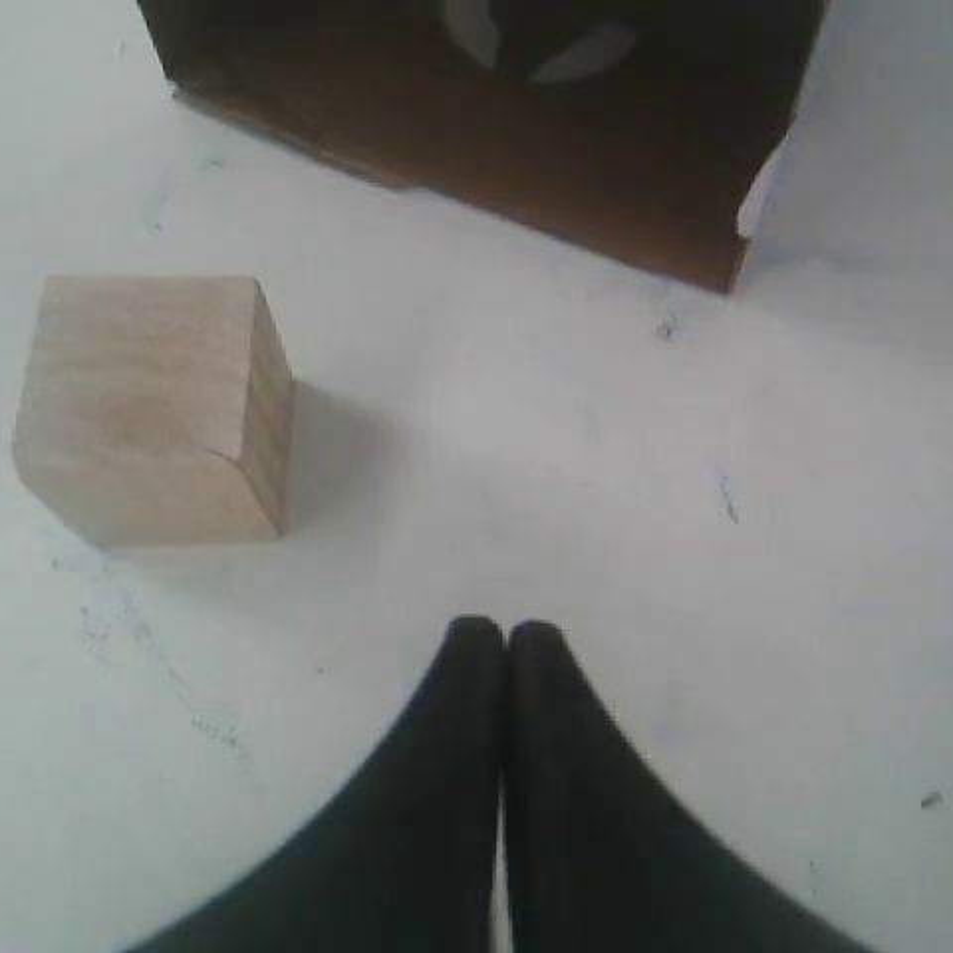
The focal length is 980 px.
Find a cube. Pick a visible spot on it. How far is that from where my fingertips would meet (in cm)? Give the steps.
Where the fingertips would meet: pixel (501, 692), depth ≈ 12.0 cm
Cube: pixel (153, 435), depth ≈ 25.1 cm
Ahead = object depth - fingertip depth = 25.1 - 12.0 = 13.1 cm
Right of the fingertips ≈ -8.9 cm
Down from the fingertips ≈ -3.1 cm
Distance = √(ahead² + right² + down²) = √(13.1² + (-8.9)² + (-3.1)²) = 16.1 cm
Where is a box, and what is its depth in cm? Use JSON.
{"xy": [634, 159], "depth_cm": 36.4}
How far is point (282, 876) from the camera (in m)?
0.066
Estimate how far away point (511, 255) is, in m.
0.357
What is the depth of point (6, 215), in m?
0.360
